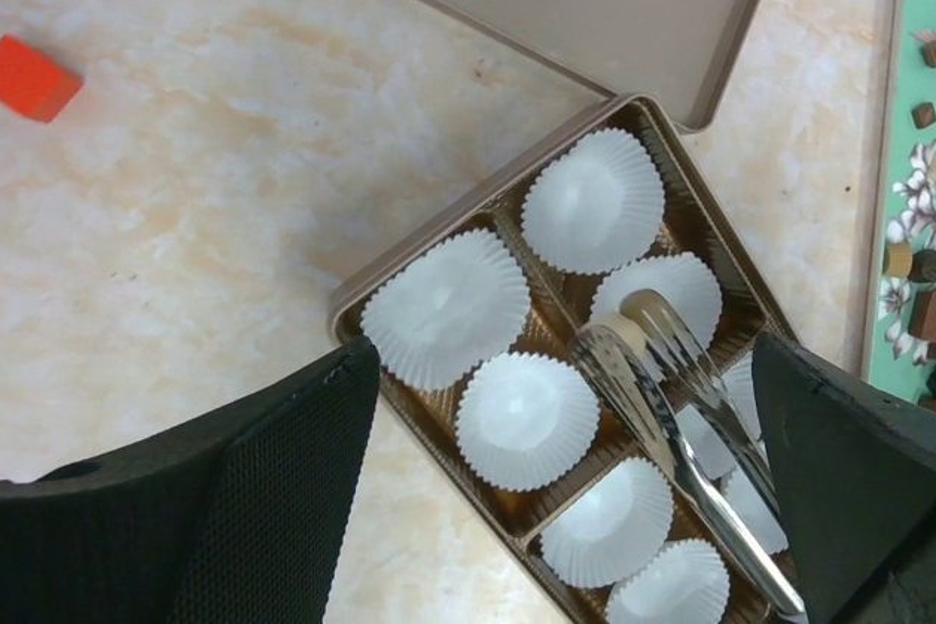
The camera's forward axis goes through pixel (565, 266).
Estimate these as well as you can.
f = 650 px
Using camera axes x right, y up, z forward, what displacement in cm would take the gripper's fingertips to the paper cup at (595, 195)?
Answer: (1.8, 6.1, 22.6)
